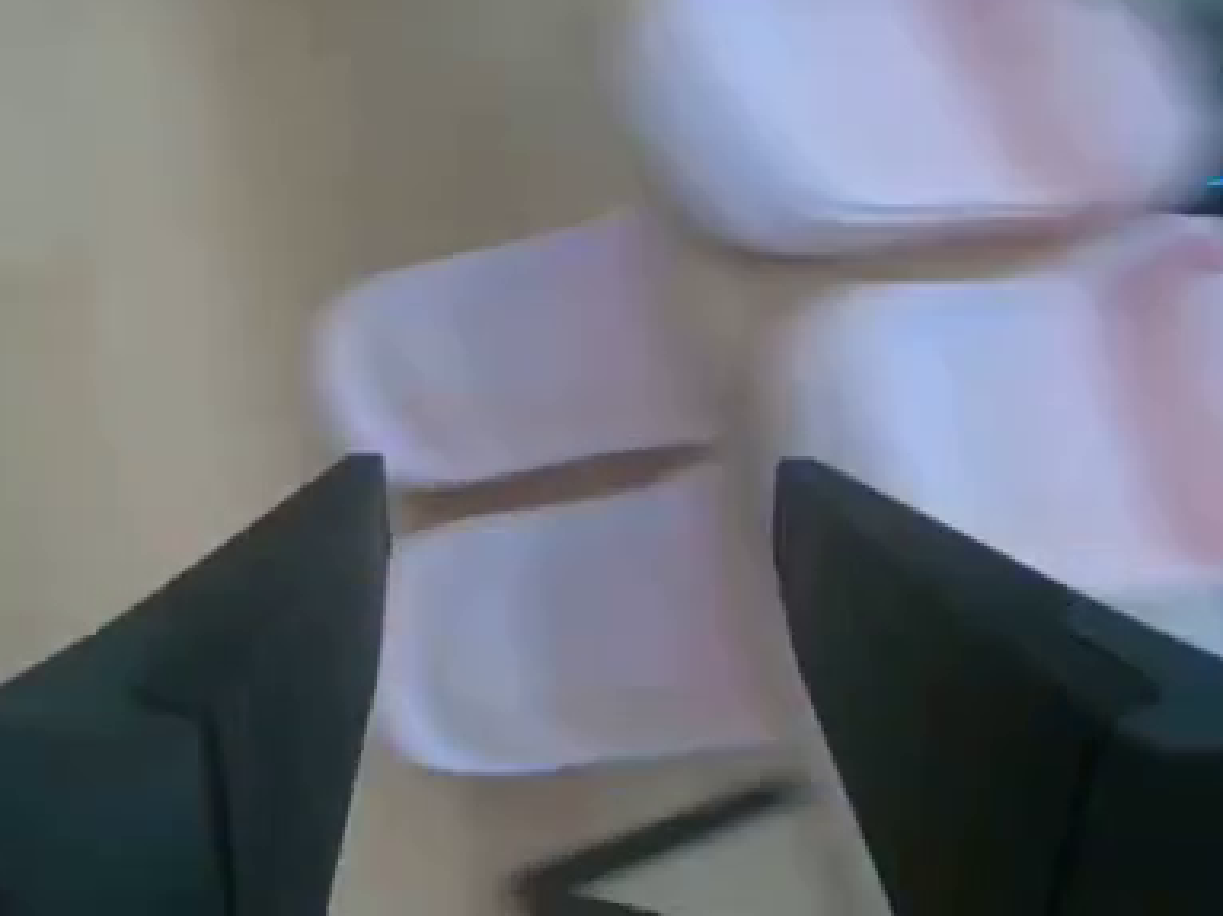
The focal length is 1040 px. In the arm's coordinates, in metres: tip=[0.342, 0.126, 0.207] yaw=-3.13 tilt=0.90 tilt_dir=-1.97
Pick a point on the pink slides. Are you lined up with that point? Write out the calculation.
Pink slides: pixel (921, 71)
Going straight down, the gripper lands at: (178, 718)
Gap right in the image ≈ 0.146 m
Gap up in the image ≈ 0.158 m
Image right, in the arm's axes = (cos(yaw), sin(yaw)) = (cos(-3.13), sin(-3.13)) = (-1.000, -0.012)
Image up, in the arm's axes = (-sin(yaw), cos(yaw)) = (0.012, -1.000)
Move = gap right * image right + gap up * image up = 0.146 * (-1.000, -0.012) + 0.158 * (0.012, -1.000) = (-0.144, -0.160) m
Goal = tip + move = (0.342, 0.126) + (-0.144, -0.160) = (0.198, -0.034) m
Length of the move = sqrt((-0.144)^2 + (-0.160)^2) = 0.215 m
Lined up (within 0.02 m)? 0.215 >= 0.02, so no
